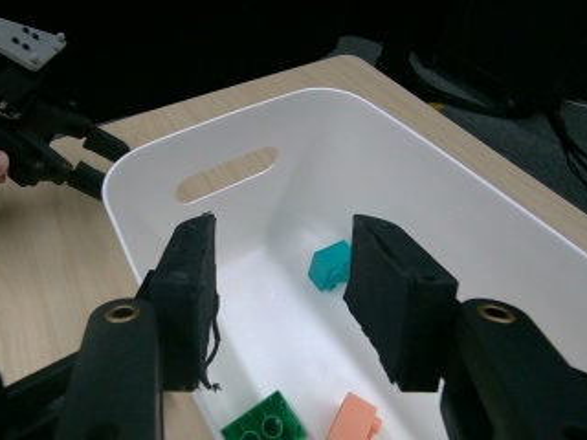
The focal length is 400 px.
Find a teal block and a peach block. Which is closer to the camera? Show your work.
Teal block: pixel (329, 264), depth ≈ 31.4 cm
Peach block: pixel (353, 420), depth ≈ 23.8 cm
Comparison: 23.8 < 31.4
Closer to the camera: peach block
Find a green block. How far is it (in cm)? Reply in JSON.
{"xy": [265, 420], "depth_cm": 24.9}
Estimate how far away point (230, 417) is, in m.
0.27
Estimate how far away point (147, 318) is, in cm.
6.6
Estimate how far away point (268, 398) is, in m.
0.25
